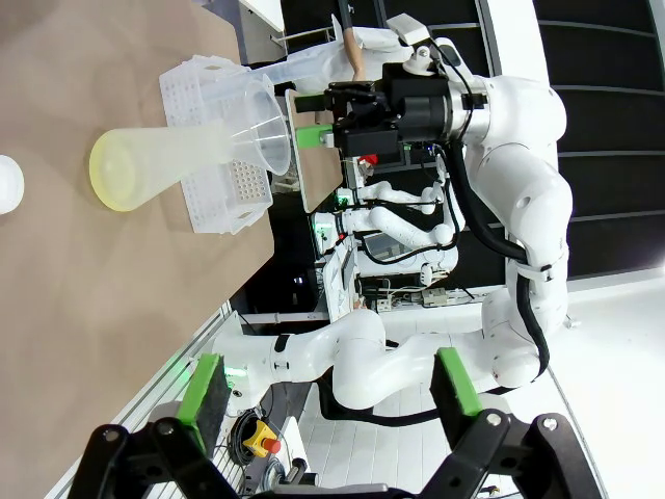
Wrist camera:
If I drew a straight line from point (613, 17) to point (629, 113), how long would it be, in centimetres? Leave out the unit.
Answer:
137
What's the straight distance from point (576, 279) over to point (8, 330), in centimetres? Leave out the unit.
Answer:
542
If I drew a straight line from point (340, 337) to point (287, 458), how long would it be, in centimetres? Leave out the unit.
Answer:
55
What is the distance between the camera and point (626, 166), in centimetres? Leave out the unit.
Answer:
378
Estimate the camera's range to point (287, 458). I need it in centimetres. Leave out the unit.
Answer:
105
